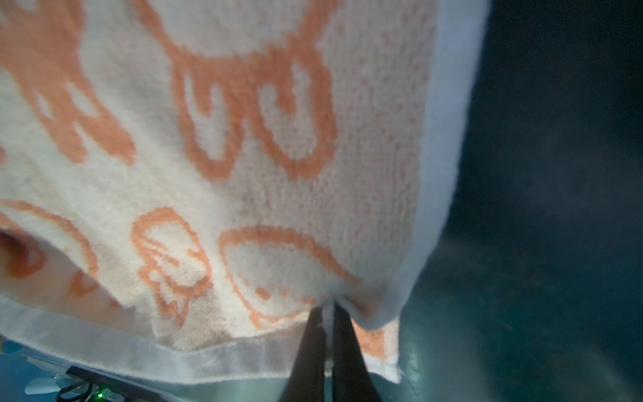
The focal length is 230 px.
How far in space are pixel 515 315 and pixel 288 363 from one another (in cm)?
10.2

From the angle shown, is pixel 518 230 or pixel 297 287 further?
pixel 297 287

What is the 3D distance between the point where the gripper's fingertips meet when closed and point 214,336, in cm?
6.7

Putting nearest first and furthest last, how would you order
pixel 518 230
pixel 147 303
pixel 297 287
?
pixel 518 230, pixel 297 287, pixel 147 303

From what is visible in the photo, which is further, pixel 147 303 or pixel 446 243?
pixel 147 303

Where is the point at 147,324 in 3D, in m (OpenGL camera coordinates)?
(-0.101, -0.074, -0.131)

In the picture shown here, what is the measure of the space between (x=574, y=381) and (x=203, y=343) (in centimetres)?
17.1

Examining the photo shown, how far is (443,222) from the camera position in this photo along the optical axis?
0.206 feet

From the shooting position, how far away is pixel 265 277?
0.279 ft

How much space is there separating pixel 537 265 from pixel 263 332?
11.1 cm

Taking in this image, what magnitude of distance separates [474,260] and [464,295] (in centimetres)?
1.7

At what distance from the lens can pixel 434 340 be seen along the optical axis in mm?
97

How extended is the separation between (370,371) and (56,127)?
163 millimetres

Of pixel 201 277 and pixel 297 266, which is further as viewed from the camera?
pixel 201 277

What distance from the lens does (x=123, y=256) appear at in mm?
100

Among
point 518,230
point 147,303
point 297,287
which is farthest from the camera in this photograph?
point 147,303

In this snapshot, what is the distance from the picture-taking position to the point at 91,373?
1.086 ft

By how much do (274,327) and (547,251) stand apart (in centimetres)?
10.4

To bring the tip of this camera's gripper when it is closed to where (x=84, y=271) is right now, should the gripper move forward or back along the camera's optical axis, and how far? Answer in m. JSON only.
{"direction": "forward", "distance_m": 0.024}

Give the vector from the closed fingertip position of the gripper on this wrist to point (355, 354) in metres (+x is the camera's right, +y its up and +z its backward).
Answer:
(0.011, 0.005, 0.028)

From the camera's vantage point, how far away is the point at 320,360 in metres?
0.065

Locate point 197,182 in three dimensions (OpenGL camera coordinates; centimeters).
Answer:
(-3.8, 0.2, -6.8)

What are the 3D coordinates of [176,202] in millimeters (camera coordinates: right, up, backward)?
(-48, -4, -75)

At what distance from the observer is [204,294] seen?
0.344 feet

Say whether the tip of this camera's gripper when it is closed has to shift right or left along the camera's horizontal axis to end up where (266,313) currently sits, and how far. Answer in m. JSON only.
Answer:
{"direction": "left", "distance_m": 0.023}

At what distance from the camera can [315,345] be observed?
70 mm

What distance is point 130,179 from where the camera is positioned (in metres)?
0.073
